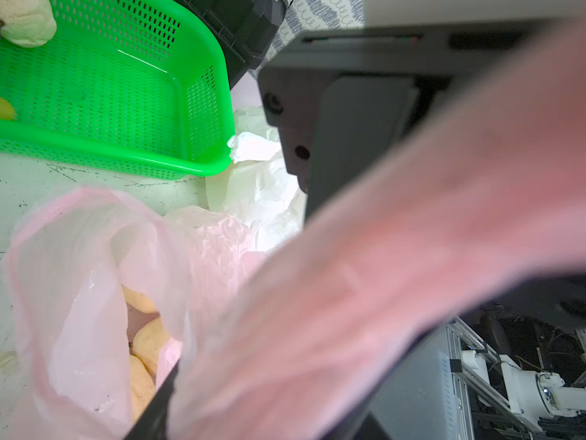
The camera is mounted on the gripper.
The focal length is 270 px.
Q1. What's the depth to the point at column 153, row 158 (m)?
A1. Roughly 0.269 meters

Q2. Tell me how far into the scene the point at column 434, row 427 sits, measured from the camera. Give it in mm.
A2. Roughly 648 millimeters

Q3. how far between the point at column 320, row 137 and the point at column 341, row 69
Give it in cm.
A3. Roughly 1.9 centimeters

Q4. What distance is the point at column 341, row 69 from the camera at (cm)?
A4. Roughly 6.8 centimeters

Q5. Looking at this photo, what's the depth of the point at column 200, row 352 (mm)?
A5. Roughly 78 millimeters

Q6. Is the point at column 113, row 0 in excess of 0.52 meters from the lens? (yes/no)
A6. No

